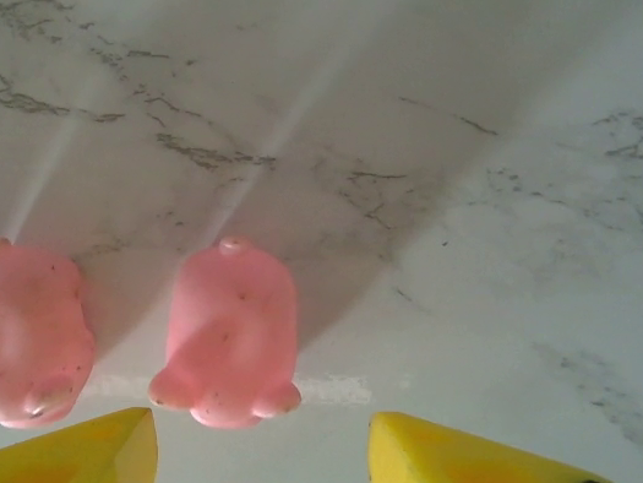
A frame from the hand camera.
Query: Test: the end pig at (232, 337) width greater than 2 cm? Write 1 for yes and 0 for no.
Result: 1
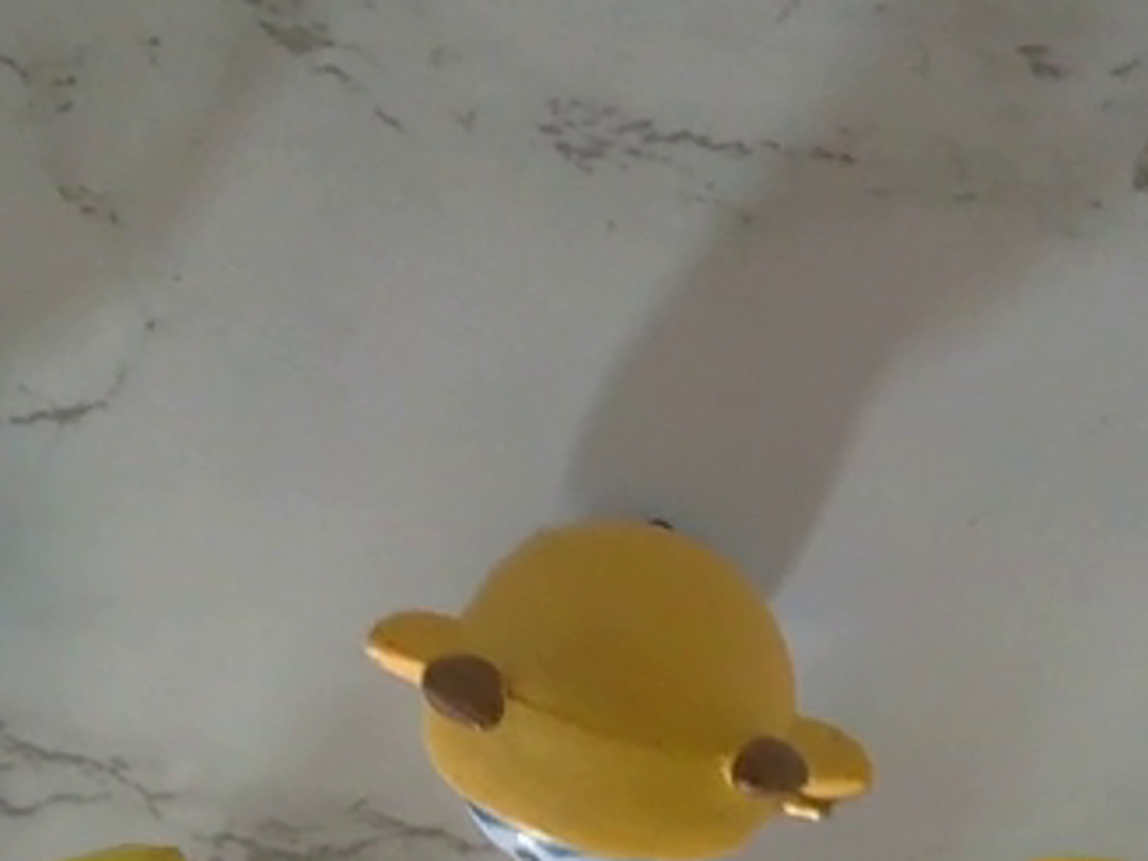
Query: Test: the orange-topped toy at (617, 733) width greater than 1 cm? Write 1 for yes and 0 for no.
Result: 1
